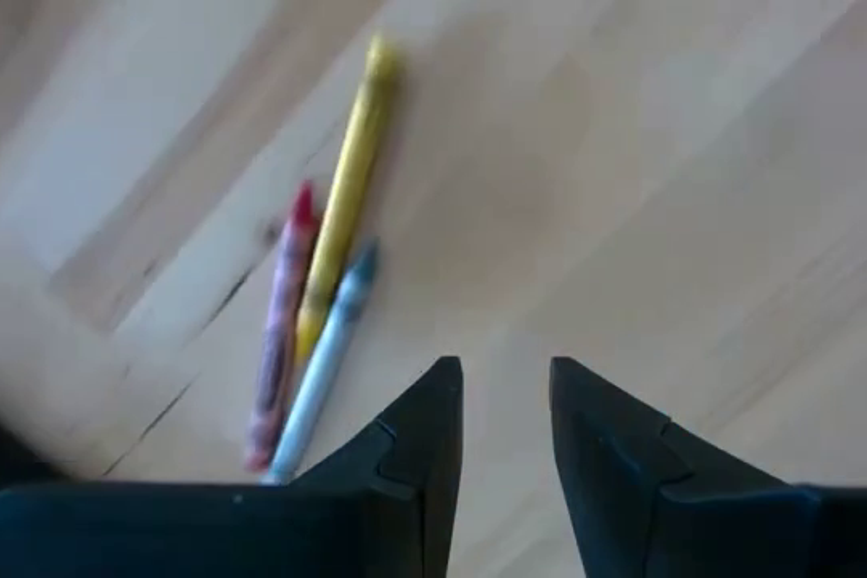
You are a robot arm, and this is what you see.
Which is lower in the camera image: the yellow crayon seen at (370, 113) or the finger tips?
the finger tips
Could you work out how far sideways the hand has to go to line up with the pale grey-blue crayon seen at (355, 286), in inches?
left 1.6 in
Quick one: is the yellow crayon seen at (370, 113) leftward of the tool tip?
yes
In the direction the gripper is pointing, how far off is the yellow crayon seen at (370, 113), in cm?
approx. 5.2 cm
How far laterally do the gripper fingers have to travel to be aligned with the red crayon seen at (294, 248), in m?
left 0.059 m
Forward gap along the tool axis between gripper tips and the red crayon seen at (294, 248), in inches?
approx. 1.9 in
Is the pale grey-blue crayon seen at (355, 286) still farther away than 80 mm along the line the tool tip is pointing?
no
